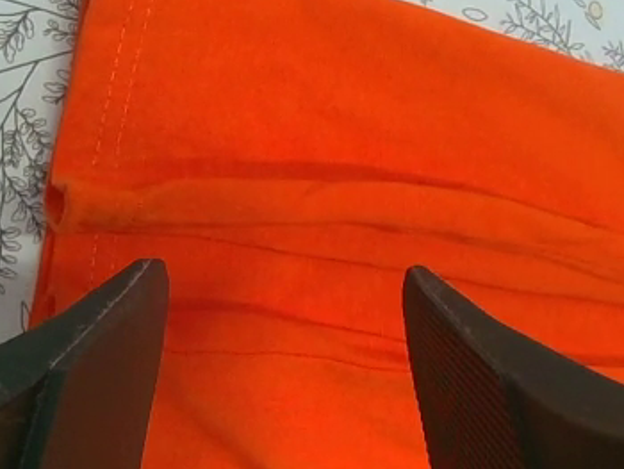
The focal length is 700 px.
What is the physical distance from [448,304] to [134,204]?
0.358 feet

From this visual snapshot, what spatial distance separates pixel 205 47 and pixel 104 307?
0.114 m

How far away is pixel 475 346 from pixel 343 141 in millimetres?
138

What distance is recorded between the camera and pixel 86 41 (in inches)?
7.24

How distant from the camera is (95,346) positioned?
0.320 feet

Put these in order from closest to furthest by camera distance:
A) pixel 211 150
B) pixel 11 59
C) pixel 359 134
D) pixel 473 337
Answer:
pixel 473 337 → pixel 11 59 → pixel 211 150 → pixel 359 134

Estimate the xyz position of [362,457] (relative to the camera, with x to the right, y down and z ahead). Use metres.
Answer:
(0.016, 0.072, 0.231)

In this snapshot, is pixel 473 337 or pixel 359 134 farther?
pixel 359 134

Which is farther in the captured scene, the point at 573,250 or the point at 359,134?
the point at 573,250

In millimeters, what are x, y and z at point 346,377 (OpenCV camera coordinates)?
(11, 46, 229)

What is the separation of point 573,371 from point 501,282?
170 millimetres

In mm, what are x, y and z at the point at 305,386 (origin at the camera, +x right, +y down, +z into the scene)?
(-2, 47, 220)

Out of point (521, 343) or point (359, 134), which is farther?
point (359, 134)

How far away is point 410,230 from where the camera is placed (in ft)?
0.780

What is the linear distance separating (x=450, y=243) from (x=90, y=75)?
0.132 m

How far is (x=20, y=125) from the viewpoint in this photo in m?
0.185

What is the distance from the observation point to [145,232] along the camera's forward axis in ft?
0.654

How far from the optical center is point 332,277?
0.746 ft

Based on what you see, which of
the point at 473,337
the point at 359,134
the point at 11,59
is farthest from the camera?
the point at 359,134

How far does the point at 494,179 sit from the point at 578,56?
0.071 m

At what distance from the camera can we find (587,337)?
0.278 metres

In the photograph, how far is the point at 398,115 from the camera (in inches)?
9.33

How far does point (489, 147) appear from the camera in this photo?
0.254 m
